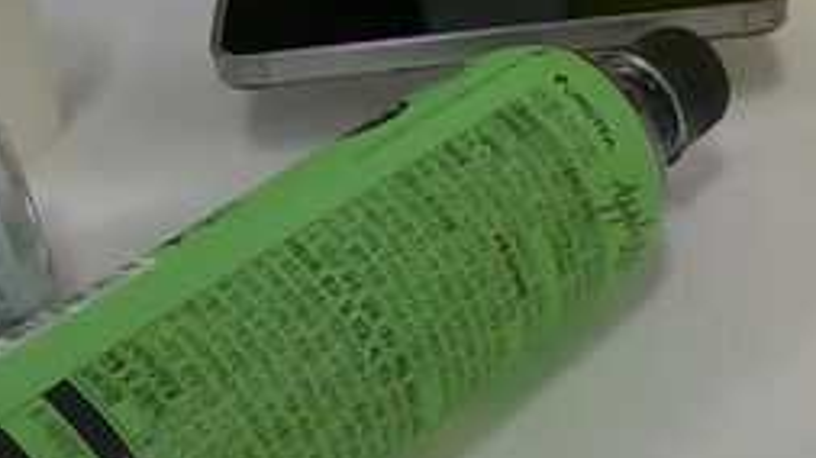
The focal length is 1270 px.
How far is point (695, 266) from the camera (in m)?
0.324
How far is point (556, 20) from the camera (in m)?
0.348
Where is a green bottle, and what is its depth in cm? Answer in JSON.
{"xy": [143, 449], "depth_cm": 21.0}
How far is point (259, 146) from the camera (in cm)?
37.5
